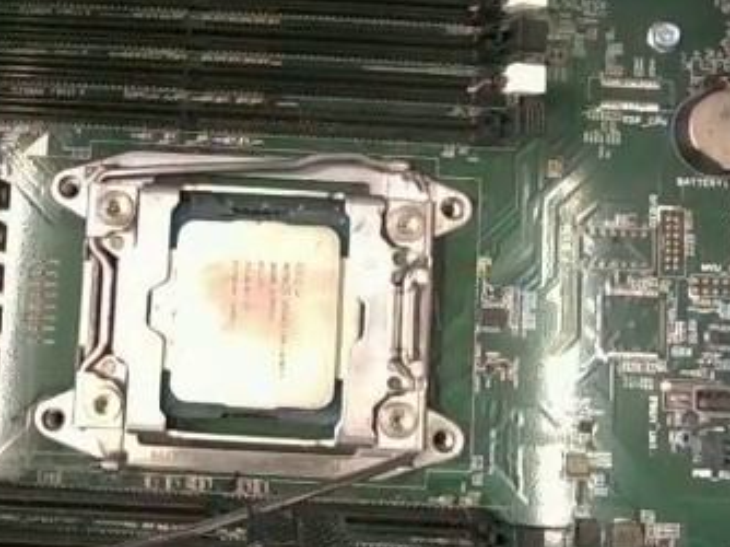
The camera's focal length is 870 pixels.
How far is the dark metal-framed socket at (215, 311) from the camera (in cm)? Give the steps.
Actual span ≈ 8.5 cm
Opposite edges: (82, 305), (431, 321)
Span in the image = √((431 - 82)² + (321 - 305)²) = 349 px
Distance from the camera = focal length · actual span / span in the image = 870 · 8.5 / 349 = 21.2 cm
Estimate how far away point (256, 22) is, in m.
0.219
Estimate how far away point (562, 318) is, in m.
0.215
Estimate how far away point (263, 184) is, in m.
0.216
